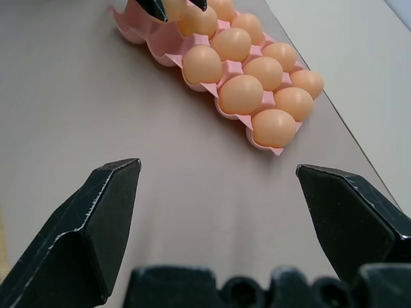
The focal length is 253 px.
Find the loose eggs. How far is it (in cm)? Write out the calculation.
Pixel: (241, 93)
Opposite edges: (218, 92), (262, 96)
Size in the image = √((262 − 218)² + (96 − 92)²) = 44 px
Physical size ≈ 4.3 cm
Distance from the camera = focal length × physical size ÷ size in the image = 253 × 4.3 ÷ 44 = 24.7 cm
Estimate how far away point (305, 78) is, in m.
0.286
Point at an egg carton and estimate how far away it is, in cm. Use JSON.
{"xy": [168, 59], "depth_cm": 24.5}
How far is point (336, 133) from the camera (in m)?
0.315
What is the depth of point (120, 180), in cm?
7.8
